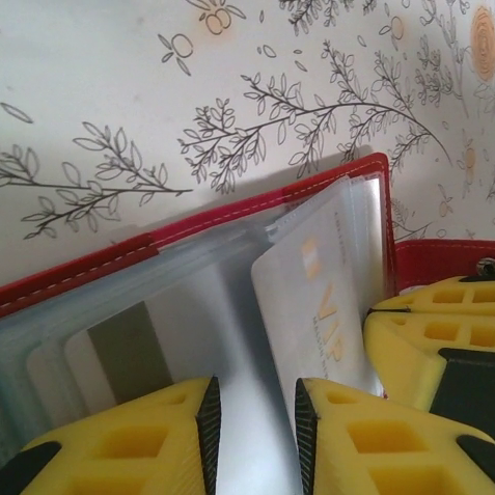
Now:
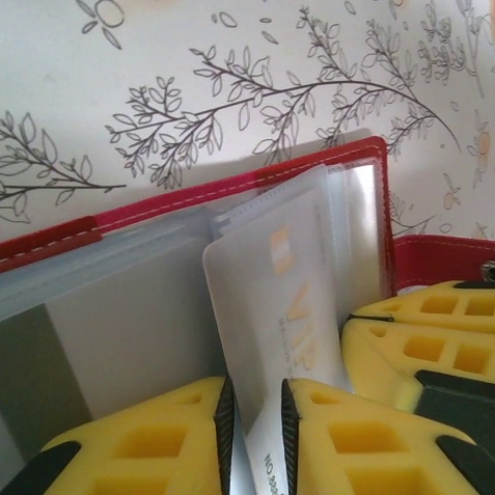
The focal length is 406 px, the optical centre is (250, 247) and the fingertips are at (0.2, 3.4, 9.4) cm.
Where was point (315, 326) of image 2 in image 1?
[341, 321]
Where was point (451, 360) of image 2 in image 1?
[467, 338]
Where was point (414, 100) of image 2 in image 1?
[413, 119]
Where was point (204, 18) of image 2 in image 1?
[252, 49]
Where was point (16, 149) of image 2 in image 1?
[111, 158]
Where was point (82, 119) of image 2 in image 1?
[160, 133]
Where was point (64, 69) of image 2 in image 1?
[148, 91]
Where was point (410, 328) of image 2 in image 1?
[426, 316]
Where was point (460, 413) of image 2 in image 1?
[479, 380]
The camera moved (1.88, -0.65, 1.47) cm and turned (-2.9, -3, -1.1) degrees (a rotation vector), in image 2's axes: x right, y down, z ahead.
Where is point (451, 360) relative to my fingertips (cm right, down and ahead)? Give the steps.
In image 1: (467, 338)
Lens distortion: small
With the camera's turn undone = (467, 338) rotated by (2.9, 3, 1.1) degrees = (491, 323)
Disparity in x = 491 − 451 = 40 px
Pixels from centre = 491 − 250 = 241 px
Depth = (focal length × move right − pixels from centre × move ahead) ÷ disparity = (406 × 1.88 − 241 × 1.47) ÷ 40 = (763.28 − 354.27) ÷ 40 = 409.01 ÷ 40 = 10.2 cm
Right of the camera = (x − centre x) × depth ÷ focal length = (451 − 250) × 10.2 ÷ 406 = 5.0 cm
Down from the camera = (y − centre y) × depth ÷ focal length = (360 − 247) × 10.2 ÷ 406 = 2.8 cm
From the fingertips = (right, down, depth) − fingertips = (5.0, 2.8, 10.2) − (0.2, 3.4, 9.4) = (4.8, -0.6, 0.8) cm
If I closed now, would that point be between the fingertips? maybe
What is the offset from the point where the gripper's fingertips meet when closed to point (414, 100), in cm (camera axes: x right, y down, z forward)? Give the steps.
In image 1: (413, 119)
Lens distortion: small
With the camera's turn undone = (413, 119) rotated by (2.9, 3, 1.1) degrees = (444, 96)
Disparity in x = 444 − 414 = 30 px
Pixels from centre = 444 − 250 = 194 px
Depth = (focal length × move right − pixels from centre × move ahead) ÷ disparity = (406 × 1.88 − 194 × 1.47) ÷ 30 = (763.28 − 285.18) ÷ 30 = 478.1 ÷ 30 = 15.9 cm
Right of the camera = (x − centre x) × depth ÷ focal length = (414 − 250) × 15.9 ÷ 406 = 6.4 cm
Down from the camera = (y − centre y) × depth ÷ focal length = (100 − 247) × 15.9 ÷ 406 = -5.8 cm
From the fingertips = (right, down, depth) − fingertips = (6.4, -5.8, 15.9) − (0.2, 3.4, 9.4) = (6.2, -9.2, 6.5) cm
If I closed now, would that point be between the fingertips? no
